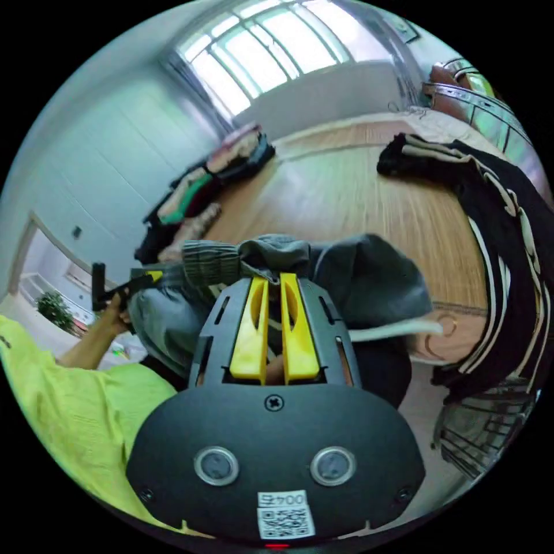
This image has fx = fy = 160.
(1) is the point at <312, 178> behind the point at <192, 169> depth-wise
Solution: No
(2) The point at <204, 191> — depth (meters)?
Solution: 0.995
(3) Which one is less deep in the scene, the point at <239, 202> or the point at <290, 210>?
Solution: point at <290, 210>
(4) What depth does the camera see the point at <183, 227> at (meters)?
Solution: 0.895
(5) Tell me the distance between the camera and the point at <299, 193>. (in meters)
Solution: 0.564
(6) Compute the norm of the vector from the point at <239, 202> to the point at <299, 193>. (in meters)
Solution: 0.369
(7) Estimate, in the real 3D scene, the distance from the point at <192, 169> to the point at <204, 191>. (in meters)
Solution: 0.337
